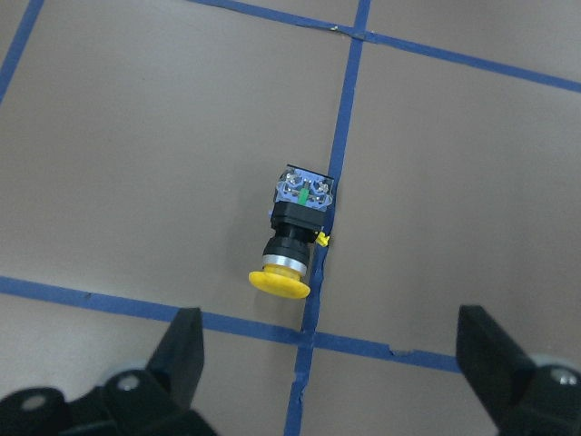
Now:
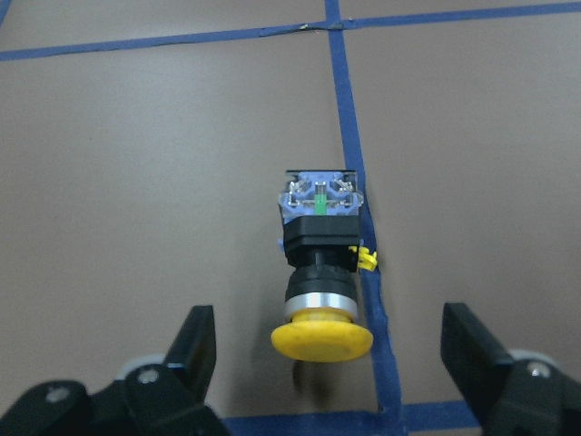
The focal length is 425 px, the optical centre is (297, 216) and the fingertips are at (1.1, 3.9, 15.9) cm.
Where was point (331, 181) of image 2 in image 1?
[315, 181]
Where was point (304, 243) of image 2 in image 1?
[285, 221]
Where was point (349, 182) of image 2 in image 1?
[327, 184]
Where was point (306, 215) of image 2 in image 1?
[291, 202]
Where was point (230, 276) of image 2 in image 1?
[229, 221]
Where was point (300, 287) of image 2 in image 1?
[275, 249]
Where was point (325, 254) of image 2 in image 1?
[296, 231]
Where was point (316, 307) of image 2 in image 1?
[281, 265]
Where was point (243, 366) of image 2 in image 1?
[225, 282]
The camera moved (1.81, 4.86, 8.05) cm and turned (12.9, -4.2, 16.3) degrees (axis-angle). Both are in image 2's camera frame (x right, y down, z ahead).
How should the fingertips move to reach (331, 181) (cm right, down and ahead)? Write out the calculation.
In image 1: (315, 181)
Lens distortion: small
With the camera's turn undone = (315, 181) rotated by (-12.9, 4.2, -16.3) degrees = (349, 268)
Parallax in y = 268 − 181 = 87 px
Pixels from centre = 268 − 216 = 52 px
Depth = (focal length × move down − pixels from centre × move ahead) ÷ parallax = (425 × 4.86 − 52 × 8.05) ÷ 87 = (2065.5 − 418.6) ÷ 87 = 1646.9 ÷ 87 = 18.9 cm
Right of the camera = (x − centre x) × depth ÷ focal length = (331 − 297) × 18.9 ÷ 425 = 1.5 cm
Down from the camera = (y − centre y) × depth ÷ focal length = (181 − 216) × 18.9 ÷ 425 = -1.6 cm
Offset = (right, down, depth) − fingertips = (1.5, -1.6, 18.9) − (1.1, 3.9, 15.9) = (0.4, -5.5, 3.0) cm
Between the fingers? no
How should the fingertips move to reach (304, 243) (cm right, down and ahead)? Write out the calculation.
In image 1: (285, 221)
Lens distortion: small
With the camera's turn undone = (285, 221) rotated by (-12.9, 4.2, -16.3) degrees = (332, 316)
Parallax in y = 316 − 243 = 73 px
Pixels from centre = 316 − 216 = 100 px
Depth = (focal length × move down − pixels from centre × move ahead) ÷ parallax = (425 × 4.86 − 100 × 8.05) ÷ 73 = (2065.5 − 805) ÷ 73 = 1260.5 ÷ 73 = 17.3 cm
Right of the camera = (x − centre x) × depth ÷ focal length = (304 − 297) × 17.3 ÷ 425 = 0.3 cm
Down from the camera = (y − centre y) × depth ÷ focal length = (243 − 216) × 17.3 ÷ 425 = 1.1 cm
Offset = (right, down, depth) − fingertips = (0.3, 1.1, 17.3) − (1.1, 3.9, 15.9) = (-0.8, -2.8, 1.4) cm
Between the fingers? no
